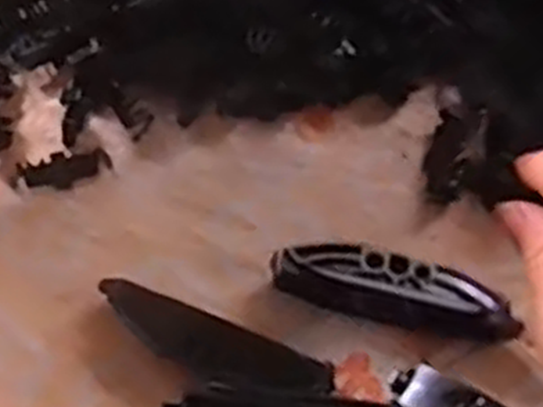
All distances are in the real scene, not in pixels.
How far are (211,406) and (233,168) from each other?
3.58 inches

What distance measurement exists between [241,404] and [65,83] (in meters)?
0.135

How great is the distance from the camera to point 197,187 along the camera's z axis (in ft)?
1.105

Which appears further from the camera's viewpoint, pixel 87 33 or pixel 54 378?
pixel 87 33

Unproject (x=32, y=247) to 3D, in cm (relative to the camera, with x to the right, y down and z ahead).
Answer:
(-8.3, 1.5, 32.1)

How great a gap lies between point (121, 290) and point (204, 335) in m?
0.032

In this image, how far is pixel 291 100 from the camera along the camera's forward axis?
0.350 m

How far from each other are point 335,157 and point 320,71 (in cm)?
3.2

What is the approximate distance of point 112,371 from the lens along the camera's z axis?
0.309 m

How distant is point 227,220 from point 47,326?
0.238ft

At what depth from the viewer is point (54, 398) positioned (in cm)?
30.3

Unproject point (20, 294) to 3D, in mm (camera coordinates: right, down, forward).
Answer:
(-86, 31, 314)

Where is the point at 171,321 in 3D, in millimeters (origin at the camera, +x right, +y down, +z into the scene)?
(-33, 38, 304)

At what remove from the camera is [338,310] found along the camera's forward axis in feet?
1.065

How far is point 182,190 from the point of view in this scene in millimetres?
336

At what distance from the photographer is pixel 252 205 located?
336mm

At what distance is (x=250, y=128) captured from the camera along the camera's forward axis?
348 millimetres

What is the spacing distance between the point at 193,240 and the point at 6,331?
0.071 metres

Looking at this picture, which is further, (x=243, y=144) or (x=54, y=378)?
(x=243, y=144)

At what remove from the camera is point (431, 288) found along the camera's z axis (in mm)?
312
